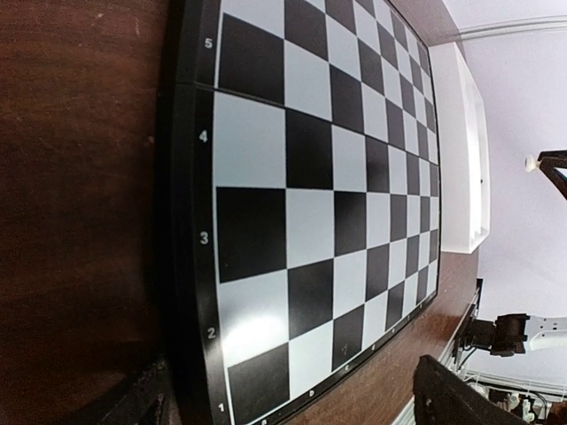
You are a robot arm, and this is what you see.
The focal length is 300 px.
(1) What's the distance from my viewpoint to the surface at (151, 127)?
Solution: 4 inches
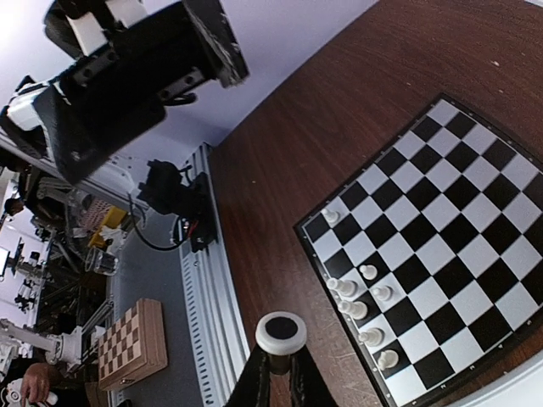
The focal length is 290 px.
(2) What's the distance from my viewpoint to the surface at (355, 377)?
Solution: 10 inches
